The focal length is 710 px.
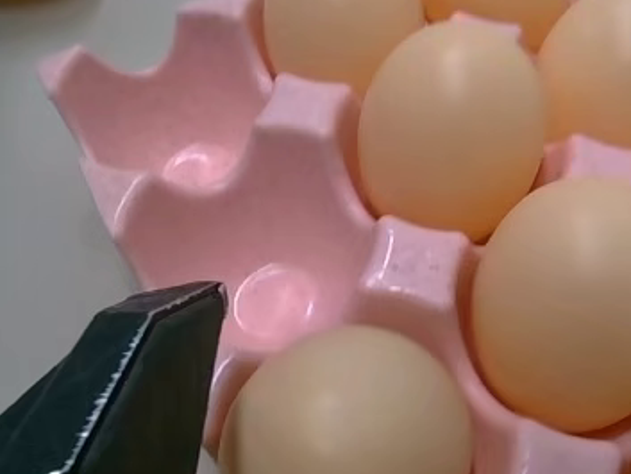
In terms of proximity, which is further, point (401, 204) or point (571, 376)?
point (401, 204)

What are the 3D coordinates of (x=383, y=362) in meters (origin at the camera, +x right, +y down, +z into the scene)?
(0.010, 0.019, 0.104)

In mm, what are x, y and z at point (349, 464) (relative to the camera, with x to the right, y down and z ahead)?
(5, 31, 95)

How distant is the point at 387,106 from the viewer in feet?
0.452

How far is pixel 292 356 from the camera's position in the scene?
106mm

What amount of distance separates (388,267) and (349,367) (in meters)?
0.028

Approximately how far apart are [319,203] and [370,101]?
24 mm

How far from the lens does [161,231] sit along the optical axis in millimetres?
145

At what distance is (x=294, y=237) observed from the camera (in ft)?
0.511

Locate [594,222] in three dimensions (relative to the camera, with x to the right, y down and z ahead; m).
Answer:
(0.046, -0.002, 0.112)

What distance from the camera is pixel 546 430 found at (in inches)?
4.21

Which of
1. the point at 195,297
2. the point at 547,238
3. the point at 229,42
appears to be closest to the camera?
the point at 195,297

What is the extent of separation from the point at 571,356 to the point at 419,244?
34 millimetres

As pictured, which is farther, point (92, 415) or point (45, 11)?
point (45, 11)

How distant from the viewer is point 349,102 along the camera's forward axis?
152 millimetres

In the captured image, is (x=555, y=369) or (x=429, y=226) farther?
(x=429, y=226)

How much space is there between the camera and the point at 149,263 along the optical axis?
14.2 cm

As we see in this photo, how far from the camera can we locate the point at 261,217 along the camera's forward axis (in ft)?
0.515

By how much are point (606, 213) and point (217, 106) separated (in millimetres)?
103

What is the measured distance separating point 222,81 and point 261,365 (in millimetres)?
90

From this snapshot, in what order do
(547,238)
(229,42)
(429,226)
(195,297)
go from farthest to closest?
(229,42) → (429,226) → (547,238) → (195,297)

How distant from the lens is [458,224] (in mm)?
135

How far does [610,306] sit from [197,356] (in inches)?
2.49
